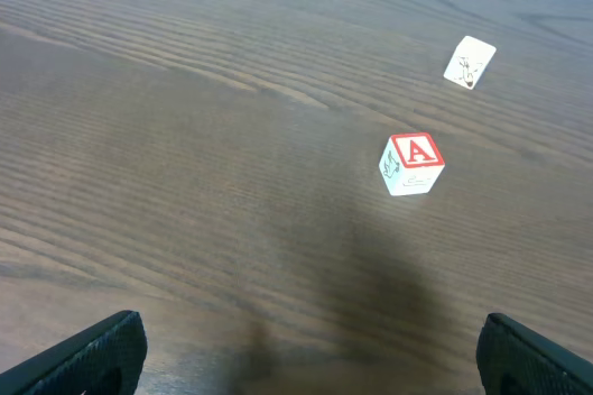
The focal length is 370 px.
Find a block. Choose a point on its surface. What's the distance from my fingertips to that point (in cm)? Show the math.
Where the fingertips would meet: pixel (304, 331), depth ≈ 9.5 cm
Block: pixel (411, 164), depth ≈ 23.1 cm
Forward = object depth − fingertip depth = 23.1 − 9.5 = 13.6 cm
Right of the fingertips ≈ 6.7 cm
Down from the fingertips ≈ -5.8 cm
Distance = √(forward² + right² + down²) = √(13.6² + 6.7² + (-5.8)²) = 16.2 cm
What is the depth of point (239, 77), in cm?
30.5
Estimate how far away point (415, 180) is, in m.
0.241
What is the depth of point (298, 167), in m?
0.257
